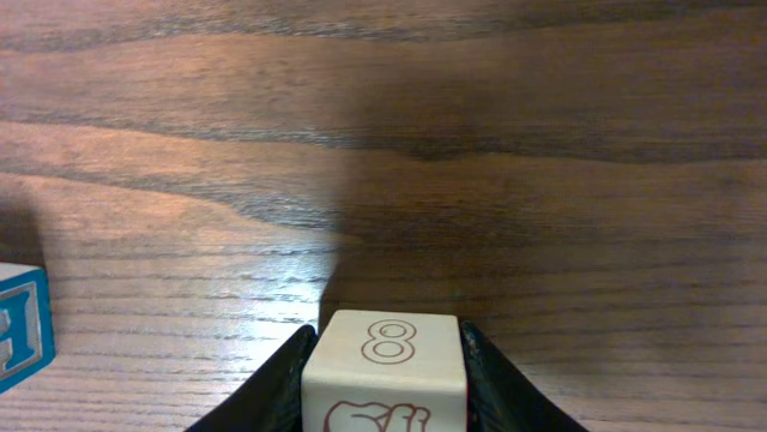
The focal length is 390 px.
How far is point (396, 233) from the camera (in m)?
0.09
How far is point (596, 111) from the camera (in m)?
0.08
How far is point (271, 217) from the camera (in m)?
0.10
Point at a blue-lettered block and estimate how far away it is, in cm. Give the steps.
Pixel: (22, 327)
Edges: (27, 265), (27, 378)
Size in the image = 378 - 265 = 113 px
Real size ≈ 3.1 cm
Depth = focal length * real size / size in the image = 390 * 3.1 / 113 = 10.7 cm
